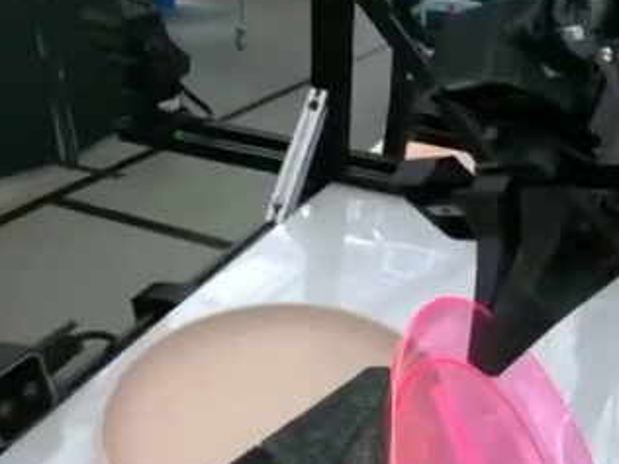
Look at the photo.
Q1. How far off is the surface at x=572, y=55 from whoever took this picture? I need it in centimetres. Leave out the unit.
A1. 21.6

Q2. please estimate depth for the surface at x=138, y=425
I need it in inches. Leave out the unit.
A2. 14.6

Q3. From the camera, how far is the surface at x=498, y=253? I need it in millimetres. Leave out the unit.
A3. 250

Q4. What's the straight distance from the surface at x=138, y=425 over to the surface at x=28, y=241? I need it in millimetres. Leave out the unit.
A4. 2053

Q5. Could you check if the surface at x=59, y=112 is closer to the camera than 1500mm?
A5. No

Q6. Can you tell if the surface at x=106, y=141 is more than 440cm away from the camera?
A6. No

